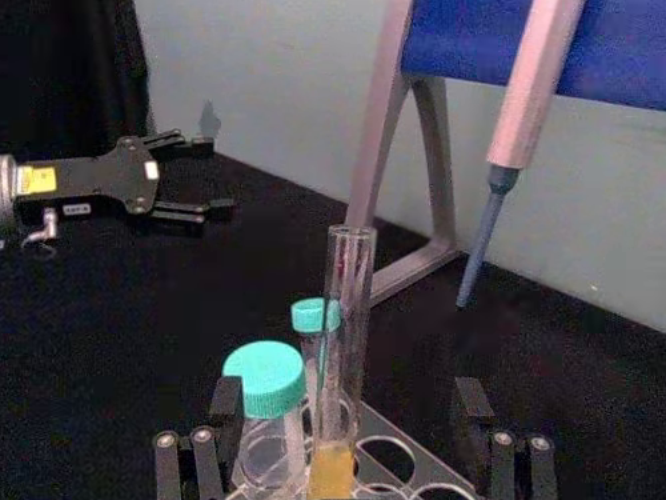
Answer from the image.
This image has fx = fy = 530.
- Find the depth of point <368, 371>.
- approx. 39.9 cm
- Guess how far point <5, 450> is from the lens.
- approx. 33.0 cm
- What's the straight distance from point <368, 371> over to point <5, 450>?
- approx. 24.5 cm
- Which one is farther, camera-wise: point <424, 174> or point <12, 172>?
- point <424, 174>
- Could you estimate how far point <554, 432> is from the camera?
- approx. 34.6 cm
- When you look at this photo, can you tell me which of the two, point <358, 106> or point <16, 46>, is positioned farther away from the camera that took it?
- point <16, 46>
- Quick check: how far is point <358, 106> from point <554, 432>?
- approx. 40.5 cm
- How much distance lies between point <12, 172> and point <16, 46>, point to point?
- approx. 61.8 cm
